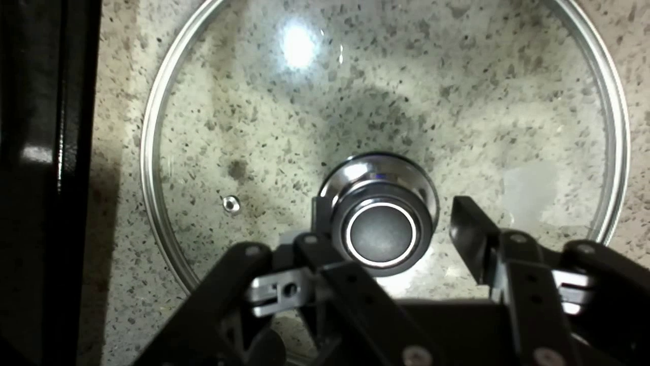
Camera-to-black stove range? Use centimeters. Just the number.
19.3

